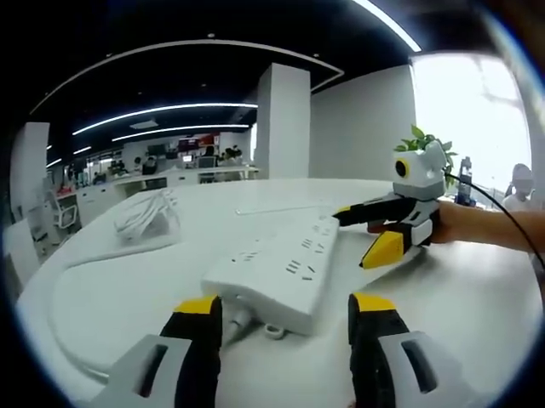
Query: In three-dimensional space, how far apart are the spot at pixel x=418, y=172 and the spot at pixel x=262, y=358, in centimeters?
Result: about 25.1 cm
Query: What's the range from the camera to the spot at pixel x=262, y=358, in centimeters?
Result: about 8.5 cm
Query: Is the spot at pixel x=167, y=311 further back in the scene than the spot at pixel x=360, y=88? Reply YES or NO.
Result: NO
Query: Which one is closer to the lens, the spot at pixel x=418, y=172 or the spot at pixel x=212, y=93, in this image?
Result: the spot at pixel x=418, y=172
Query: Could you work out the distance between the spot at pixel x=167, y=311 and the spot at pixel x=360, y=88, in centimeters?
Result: about 344.6 cm
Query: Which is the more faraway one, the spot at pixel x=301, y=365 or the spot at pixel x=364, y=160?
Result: the spot at pixel x=364, y=160
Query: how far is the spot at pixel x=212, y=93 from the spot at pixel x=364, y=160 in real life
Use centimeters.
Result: about 378.5 cm
